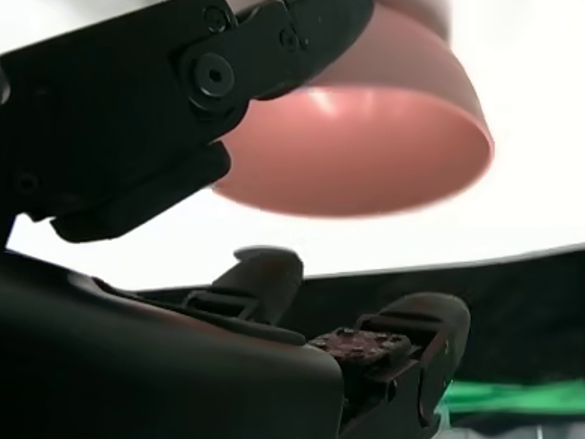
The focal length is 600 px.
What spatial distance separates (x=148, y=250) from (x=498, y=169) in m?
0.295

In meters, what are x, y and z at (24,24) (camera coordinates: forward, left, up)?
(0.248, 0.106, 0.078)

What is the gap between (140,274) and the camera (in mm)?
580

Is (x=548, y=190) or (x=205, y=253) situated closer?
(x=548, y=190)

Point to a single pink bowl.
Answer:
[364,140]

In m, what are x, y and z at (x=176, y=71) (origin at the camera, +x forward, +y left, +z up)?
(0.093, 0.018, 0.023)

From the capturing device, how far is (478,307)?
3.010 feet

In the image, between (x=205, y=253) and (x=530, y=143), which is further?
(x=205, y=253)

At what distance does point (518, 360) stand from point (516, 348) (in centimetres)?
1.8

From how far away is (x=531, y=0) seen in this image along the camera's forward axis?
227 mm

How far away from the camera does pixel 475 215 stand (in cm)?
44.5

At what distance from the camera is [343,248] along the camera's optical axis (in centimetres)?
51.6

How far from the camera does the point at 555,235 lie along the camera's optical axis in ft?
1.617

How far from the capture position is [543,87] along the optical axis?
0.284m

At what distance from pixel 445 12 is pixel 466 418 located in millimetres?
912

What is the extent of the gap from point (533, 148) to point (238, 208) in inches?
8.00

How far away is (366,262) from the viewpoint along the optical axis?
1.824 feet

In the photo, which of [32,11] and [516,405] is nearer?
[32,11]
